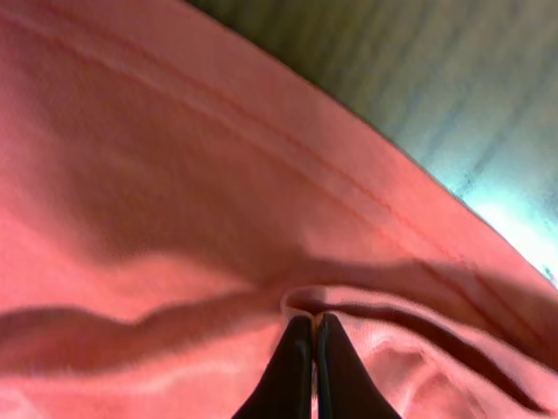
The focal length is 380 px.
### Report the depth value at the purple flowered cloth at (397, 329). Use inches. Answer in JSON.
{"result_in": null}

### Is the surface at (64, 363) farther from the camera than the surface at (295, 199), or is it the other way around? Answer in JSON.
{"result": "surface at (64, 363)"}

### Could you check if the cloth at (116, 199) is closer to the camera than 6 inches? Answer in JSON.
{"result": true}

